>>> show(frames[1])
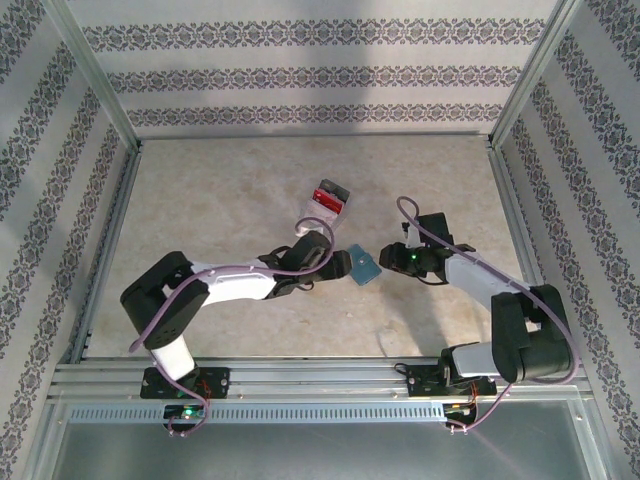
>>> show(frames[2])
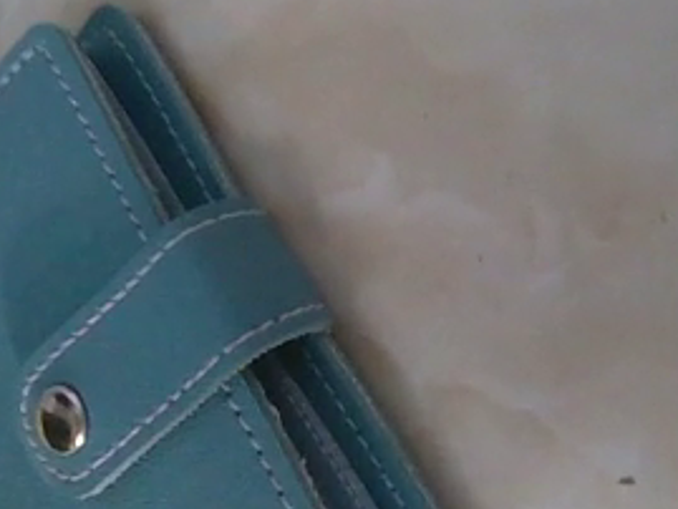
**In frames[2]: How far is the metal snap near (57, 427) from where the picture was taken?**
140mm

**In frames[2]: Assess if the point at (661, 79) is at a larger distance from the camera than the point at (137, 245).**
no

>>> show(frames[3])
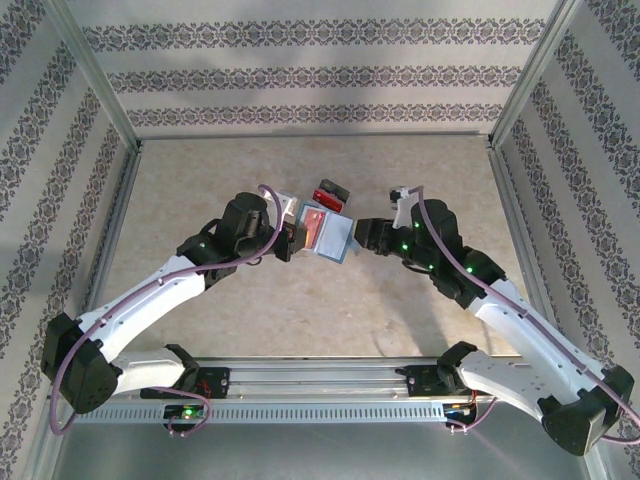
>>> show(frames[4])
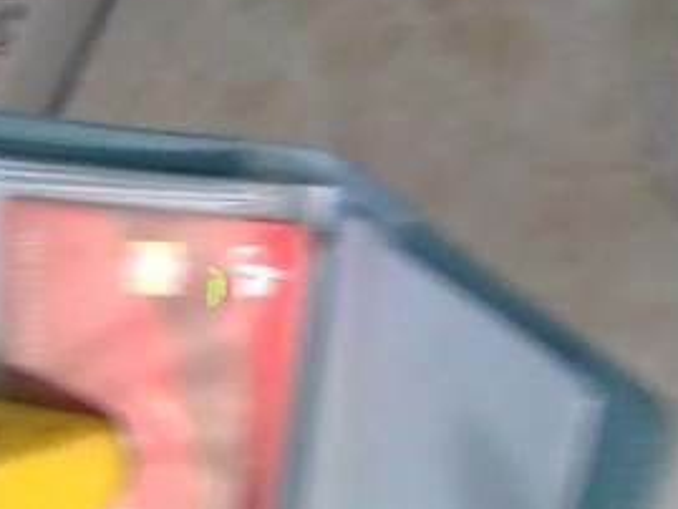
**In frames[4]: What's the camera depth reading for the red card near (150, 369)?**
191mm

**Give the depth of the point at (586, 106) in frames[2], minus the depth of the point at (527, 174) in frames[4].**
-337mm

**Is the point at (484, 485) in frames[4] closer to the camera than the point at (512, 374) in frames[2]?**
no

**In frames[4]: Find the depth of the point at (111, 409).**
193mm

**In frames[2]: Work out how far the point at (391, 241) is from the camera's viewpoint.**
135mm

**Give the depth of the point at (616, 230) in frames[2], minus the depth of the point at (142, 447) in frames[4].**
-79mm

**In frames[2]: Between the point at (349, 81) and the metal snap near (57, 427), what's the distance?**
63mm

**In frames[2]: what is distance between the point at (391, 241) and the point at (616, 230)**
31mm

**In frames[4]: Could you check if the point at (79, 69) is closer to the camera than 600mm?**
no

